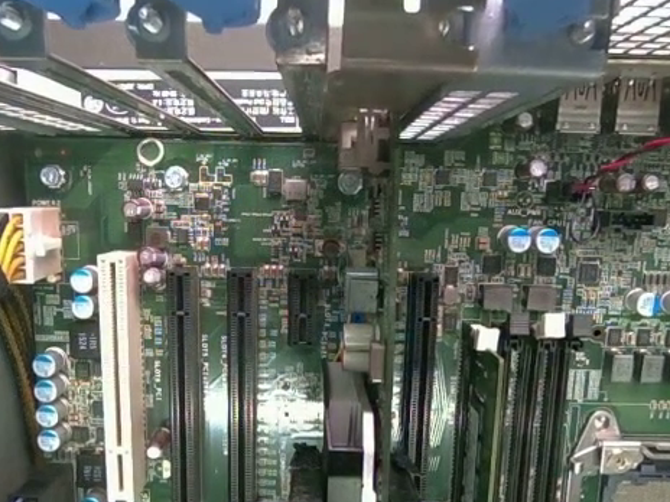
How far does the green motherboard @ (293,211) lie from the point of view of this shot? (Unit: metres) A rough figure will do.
0.19 metres
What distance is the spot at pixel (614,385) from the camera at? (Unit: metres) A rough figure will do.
0.20 metres
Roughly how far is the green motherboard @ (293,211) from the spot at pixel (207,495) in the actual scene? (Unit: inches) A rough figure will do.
4 inches
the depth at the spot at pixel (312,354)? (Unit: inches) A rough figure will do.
8 inches
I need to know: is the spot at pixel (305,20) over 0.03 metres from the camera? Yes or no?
Yes
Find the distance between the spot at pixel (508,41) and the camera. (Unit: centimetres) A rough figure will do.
8 centimetres
